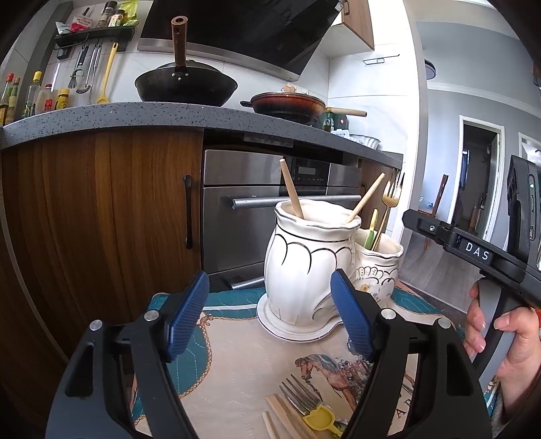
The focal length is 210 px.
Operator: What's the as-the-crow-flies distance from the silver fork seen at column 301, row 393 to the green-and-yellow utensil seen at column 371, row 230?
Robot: approx. 21.9 centimetres
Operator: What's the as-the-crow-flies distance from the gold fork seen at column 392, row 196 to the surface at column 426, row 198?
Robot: approx. 349.2 centimetres
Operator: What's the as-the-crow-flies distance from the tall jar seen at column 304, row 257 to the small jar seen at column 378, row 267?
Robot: approx. 9.5 centimetres
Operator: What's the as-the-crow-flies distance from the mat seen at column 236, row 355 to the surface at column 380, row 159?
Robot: approx. 86.1 centimetres
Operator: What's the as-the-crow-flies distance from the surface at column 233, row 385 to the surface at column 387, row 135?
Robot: approx. 126.0 centimetres
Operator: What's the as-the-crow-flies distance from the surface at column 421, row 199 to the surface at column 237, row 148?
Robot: approx. 349.3 centimetres
